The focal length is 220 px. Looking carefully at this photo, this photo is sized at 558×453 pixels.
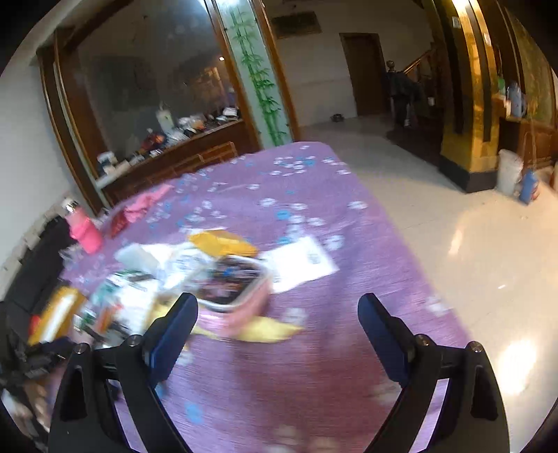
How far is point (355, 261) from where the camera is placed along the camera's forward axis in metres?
0.236

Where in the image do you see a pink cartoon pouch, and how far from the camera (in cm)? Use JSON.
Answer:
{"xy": [237, 289], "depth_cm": 19.1}

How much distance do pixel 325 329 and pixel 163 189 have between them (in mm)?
662

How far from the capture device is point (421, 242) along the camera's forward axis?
1127 mm

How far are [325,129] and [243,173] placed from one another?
355.8 cm

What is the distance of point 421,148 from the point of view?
201.7 cm

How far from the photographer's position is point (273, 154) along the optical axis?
0.628 metres

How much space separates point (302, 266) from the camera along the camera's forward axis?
0.834ft

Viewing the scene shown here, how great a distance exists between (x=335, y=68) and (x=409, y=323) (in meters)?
4.653

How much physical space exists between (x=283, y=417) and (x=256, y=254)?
20.9cm

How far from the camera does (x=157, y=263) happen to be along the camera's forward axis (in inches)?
11.18

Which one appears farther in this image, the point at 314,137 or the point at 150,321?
the point at 314,137

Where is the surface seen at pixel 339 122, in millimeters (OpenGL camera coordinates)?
(1232, 2251, -3776)

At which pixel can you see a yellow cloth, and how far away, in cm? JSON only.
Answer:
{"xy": [265, 329], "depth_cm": 18.3}

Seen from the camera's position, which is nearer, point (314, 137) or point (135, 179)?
point (135, 179)

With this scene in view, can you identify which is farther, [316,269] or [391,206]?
[391,206]

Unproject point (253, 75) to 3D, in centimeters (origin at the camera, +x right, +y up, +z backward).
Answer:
(-15.1, 96.4, -103.1)

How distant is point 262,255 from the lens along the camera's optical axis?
288mm

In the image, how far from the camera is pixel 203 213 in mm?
451

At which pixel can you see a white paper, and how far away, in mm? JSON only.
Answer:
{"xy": [300, 263], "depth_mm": 258}
